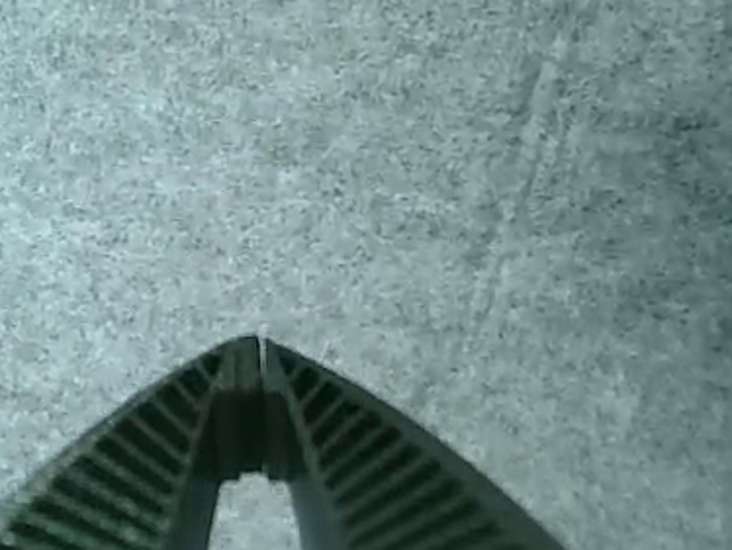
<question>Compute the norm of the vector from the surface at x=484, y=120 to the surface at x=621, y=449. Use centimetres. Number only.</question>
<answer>9.6</answer>
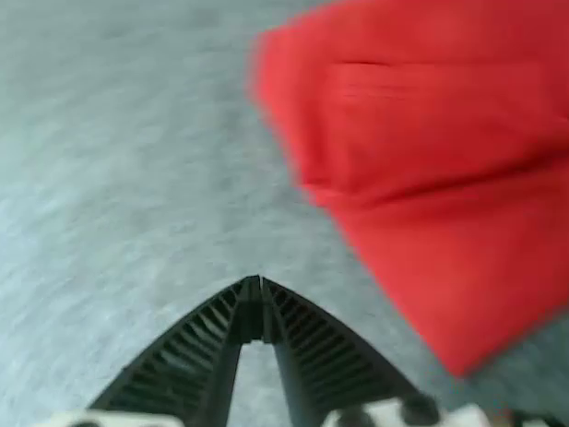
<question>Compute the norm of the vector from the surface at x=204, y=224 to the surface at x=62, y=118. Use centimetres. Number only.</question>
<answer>14.9</answer>
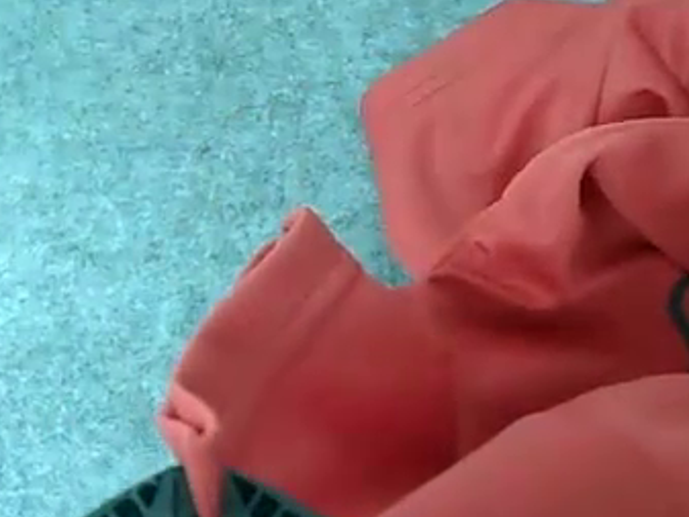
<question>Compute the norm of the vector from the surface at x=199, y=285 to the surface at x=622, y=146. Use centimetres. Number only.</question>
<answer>17.6</answer>
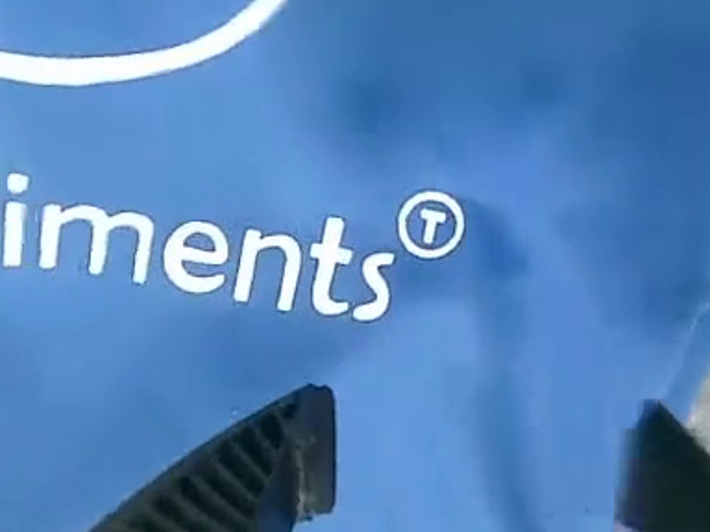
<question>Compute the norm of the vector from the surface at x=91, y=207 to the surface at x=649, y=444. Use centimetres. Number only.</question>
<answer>11.5</answer>
